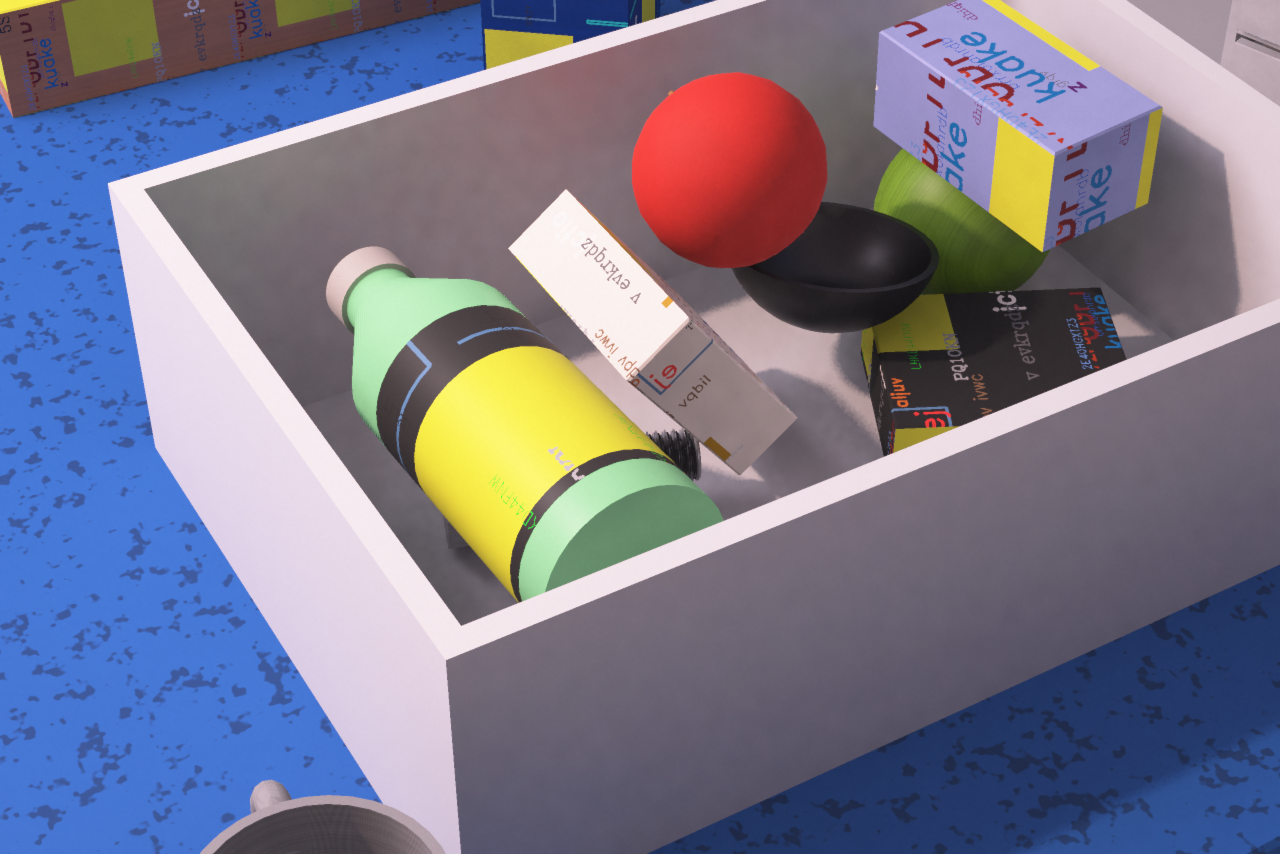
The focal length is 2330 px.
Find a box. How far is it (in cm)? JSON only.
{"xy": [1016, 119], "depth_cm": 83.2}
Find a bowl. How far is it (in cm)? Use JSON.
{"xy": [845, 263], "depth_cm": 90.3}
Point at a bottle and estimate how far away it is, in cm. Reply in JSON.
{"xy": [505, 428], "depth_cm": 70.7}
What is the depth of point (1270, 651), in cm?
79.6
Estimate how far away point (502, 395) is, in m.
0.717
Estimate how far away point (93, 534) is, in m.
0.841
